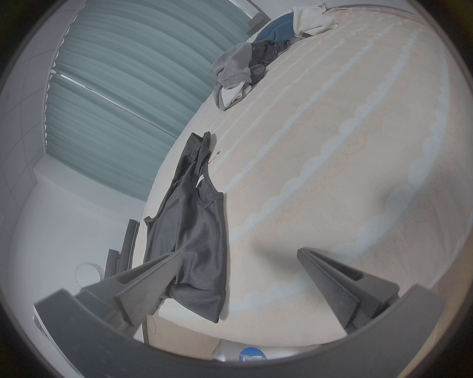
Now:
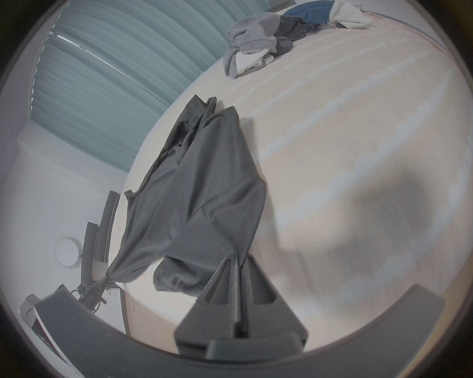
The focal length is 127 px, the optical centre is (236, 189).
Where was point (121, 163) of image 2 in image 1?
[138, 192]
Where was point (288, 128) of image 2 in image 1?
[256, 152]
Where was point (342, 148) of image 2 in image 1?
[292, 160]
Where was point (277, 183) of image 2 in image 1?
[248, 197]
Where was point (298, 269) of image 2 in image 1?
[263, 259]
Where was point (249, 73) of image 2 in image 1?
[234, 105]
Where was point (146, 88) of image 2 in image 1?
[154, 123]
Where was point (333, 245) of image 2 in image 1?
[286, 237]
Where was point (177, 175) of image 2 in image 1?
[183, 200]
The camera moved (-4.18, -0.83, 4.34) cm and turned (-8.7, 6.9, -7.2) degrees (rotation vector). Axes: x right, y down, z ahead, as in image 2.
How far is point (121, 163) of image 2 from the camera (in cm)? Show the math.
Match in image 1: (138, 192)
Lens distortion: too large to triangulate
Depth by eye ≈ 180.1 cm
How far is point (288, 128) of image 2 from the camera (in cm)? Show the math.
Match in image 1: (256, 152)
Lens distortion: too large to triangulate
Depth by eye ≈ 12.9 cm
